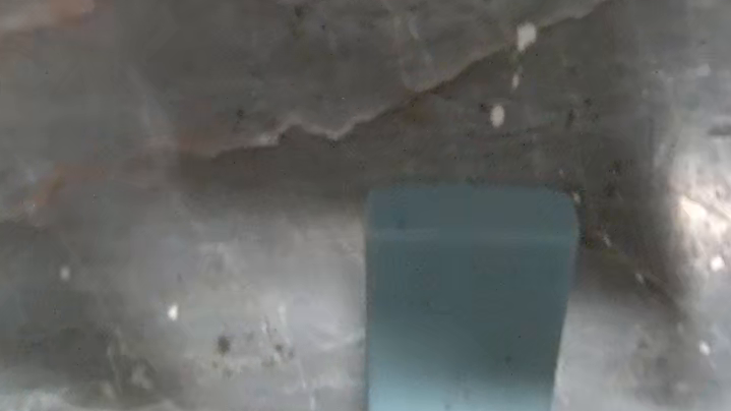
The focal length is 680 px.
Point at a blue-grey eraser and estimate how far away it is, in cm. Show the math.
Position in the image: (470, 250)
Endpoints: (367, 345), (558, 345)
Apparent size = 558 − 367 = 191 px
True size ≈ 2.4 cm
Distance from the camera = focal length × true size ÷ apparent size = 680 × 2.4 ÷ 191 = 8.5 cm
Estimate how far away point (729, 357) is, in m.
0.098
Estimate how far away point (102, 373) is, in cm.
9.9
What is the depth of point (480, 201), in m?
0.083
